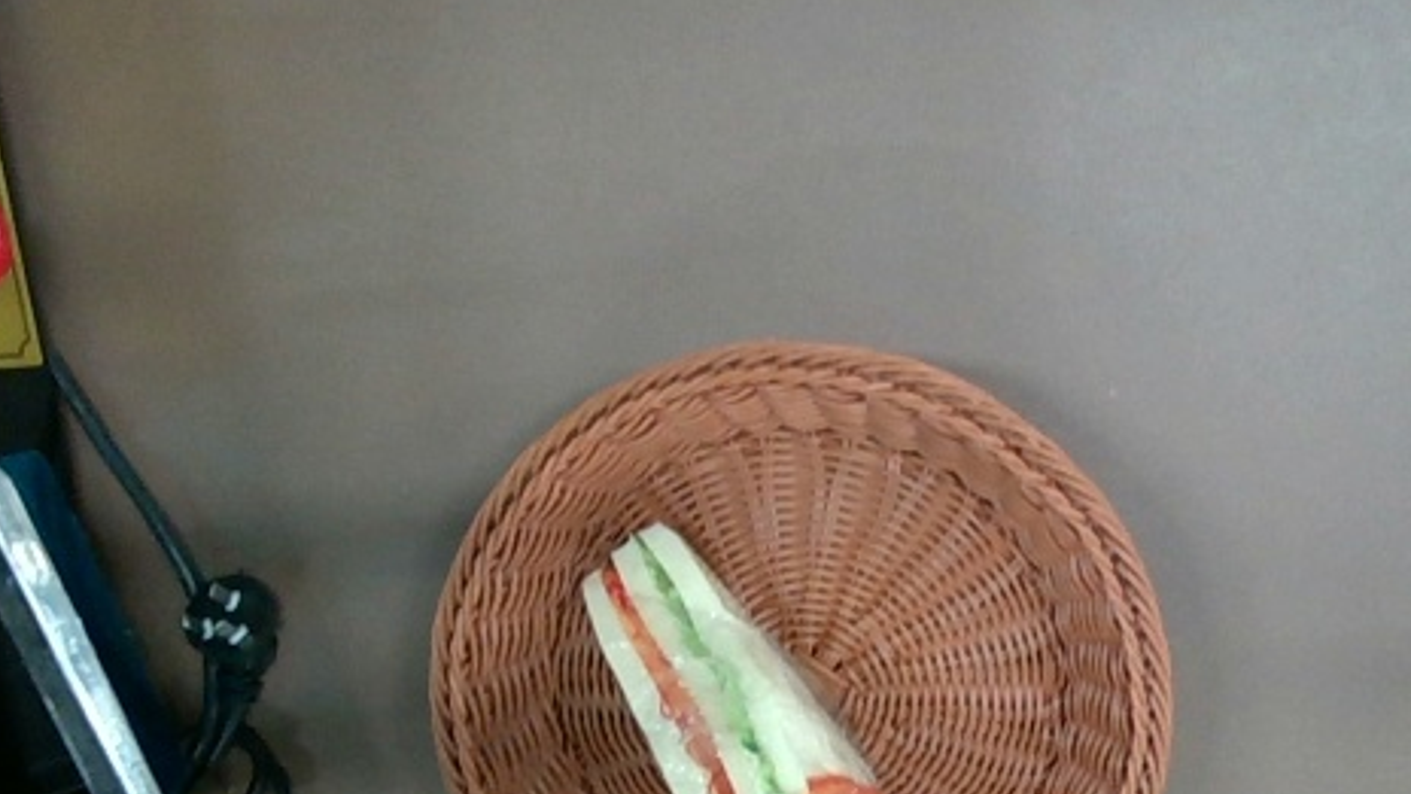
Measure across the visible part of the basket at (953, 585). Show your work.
Real size ≈ 29.3 cm
Opposite edges: (433, 695), (1169, 695)
Size in pixels = 1169 - 433 = 736 px
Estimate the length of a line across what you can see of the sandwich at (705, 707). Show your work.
Real size ≈ 6.0 cm
Opposite edges: (652, 746), (783, 652)
Size in pixels = √((783 - 652)² + (746 - 652)²) = 161 px
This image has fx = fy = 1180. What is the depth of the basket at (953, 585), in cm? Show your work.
Depth = focal length × real size / size in pixels = 1180 × 29.3 / 736 = 47.0 cm
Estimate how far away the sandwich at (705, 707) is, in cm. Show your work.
Depth = focal length × real size / size in pixels = 1180 × 6.0 / 161 = 44.0 cm
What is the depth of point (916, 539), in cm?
48.8
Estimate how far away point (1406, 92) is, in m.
0.457
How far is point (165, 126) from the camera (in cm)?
48.1
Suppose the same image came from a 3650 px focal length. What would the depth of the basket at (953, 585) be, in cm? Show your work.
Depth = focal length × real size / size in pixels = 3650 × 29.3 / 736 = 145.3 cm
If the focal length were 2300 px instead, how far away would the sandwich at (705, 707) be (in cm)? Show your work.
Depth = focal length × real size / size in pixels = 2300 × 6.0 / 161 = 85.7 cm
